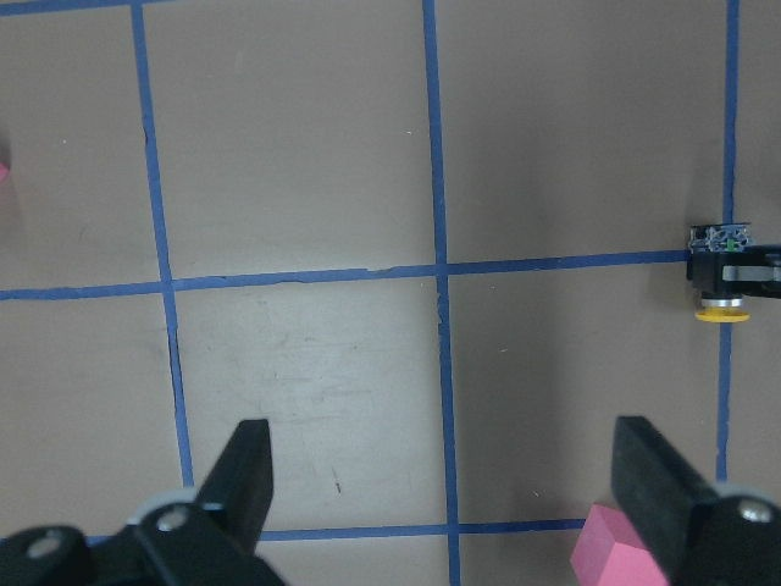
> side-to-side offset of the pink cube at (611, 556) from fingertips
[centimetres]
About 15 centimetres to the right.
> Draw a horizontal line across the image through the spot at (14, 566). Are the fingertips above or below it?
In the image, the fingertips are above the spot at (14, 566).
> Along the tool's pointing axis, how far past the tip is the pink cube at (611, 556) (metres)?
About 0.25 metres, forward only.
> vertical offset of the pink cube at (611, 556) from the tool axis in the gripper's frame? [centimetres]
Shift 23 centimetres down.
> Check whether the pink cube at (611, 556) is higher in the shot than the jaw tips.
No.
